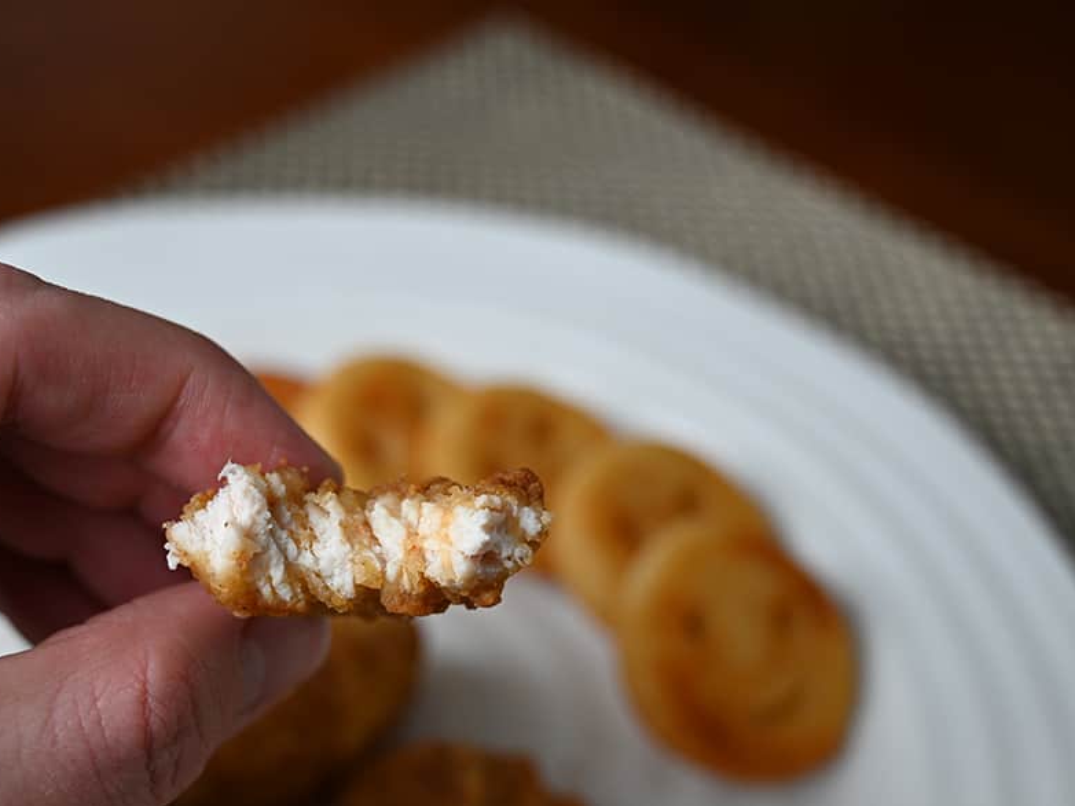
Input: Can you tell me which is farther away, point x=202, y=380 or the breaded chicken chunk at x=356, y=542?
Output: point x=202, y=380
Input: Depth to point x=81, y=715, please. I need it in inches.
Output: 8.2 inches
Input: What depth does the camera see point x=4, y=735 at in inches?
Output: 8.0 inches
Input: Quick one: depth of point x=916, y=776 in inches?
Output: 12.3 inches
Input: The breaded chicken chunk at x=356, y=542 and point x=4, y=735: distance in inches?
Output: 1.6 inches
